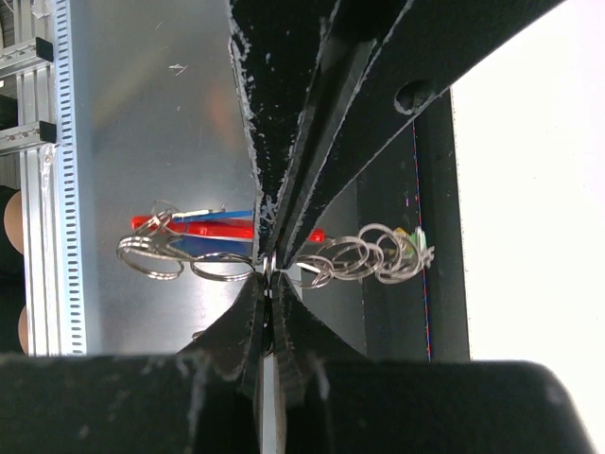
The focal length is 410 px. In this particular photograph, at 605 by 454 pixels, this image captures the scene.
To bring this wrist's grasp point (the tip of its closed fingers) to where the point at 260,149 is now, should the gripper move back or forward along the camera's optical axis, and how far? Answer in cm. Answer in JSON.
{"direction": "back", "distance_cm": 4.9}

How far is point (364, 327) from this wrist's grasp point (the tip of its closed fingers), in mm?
307

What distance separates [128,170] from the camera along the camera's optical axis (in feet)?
1.770

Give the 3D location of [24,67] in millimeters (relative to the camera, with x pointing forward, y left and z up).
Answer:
(602, 435, 249)

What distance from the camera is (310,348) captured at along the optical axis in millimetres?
80

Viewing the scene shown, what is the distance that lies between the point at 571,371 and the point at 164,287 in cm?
44.3

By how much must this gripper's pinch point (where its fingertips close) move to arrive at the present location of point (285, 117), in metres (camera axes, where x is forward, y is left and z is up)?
(-0.058, -0.008, 0.043)

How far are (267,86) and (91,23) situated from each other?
0.621 meters

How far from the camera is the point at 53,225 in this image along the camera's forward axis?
0.589m

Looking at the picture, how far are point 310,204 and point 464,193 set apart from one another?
1.063 ft

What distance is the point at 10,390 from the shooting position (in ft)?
0.098

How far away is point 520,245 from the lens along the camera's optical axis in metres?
0.386

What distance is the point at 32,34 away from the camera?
1.977ft

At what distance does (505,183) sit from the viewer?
0.390 m

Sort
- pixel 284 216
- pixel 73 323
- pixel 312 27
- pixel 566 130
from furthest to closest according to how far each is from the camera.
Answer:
pixel 73 323
pixel 566 130
pixel 284 216
pixel 312 27

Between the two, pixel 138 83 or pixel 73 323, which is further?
pixel 73 323

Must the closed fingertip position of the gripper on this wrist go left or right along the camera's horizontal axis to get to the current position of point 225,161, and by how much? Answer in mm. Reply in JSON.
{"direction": "left", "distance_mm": 81}

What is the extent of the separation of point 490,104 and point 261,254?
0.343 metres

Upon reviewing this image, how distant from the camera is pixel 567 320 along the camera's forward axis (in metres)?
0.373

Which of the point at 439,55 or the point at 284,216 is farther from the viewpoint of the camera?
the point at 284,216

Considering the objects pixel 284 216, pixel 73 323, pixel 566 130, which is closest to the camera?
pixel 284 216

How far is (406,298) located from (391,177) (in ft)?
0.405

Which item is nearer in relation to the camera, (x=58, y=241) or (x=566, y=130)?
(x=566, y=130)

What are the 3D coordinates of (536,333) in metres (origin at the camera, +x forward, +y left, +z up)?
(0.381, -0.210, -0.096)

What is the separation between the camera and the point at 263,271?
0.454ft

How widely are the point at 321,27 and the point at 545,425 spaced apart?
65 millimetres

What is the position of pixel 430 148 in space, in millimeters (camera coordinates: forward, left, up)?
(412, -125, 77)
